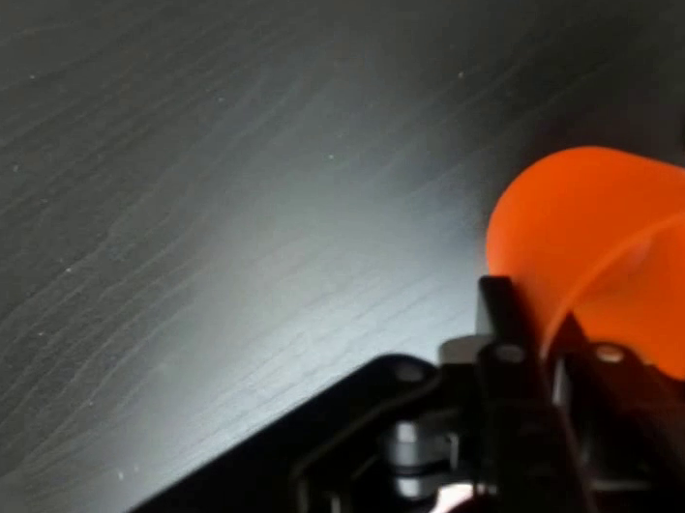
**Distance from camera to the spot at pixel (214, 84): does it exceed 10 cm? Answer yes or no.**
yes

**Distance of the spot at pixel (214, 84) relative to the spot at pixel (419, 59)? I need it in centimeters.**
Just about 6.9 cm.

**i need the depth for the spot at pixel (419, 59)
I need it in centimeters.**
Somewhere near 22.3 cm.

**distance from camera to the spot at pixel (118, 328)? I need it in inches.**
Somewhere near 10.6 in.

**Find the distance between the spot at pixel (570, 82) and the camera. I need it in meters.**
Around 0.216 m.

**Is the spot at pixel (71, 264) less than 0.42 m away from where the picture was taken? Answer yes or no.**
yes

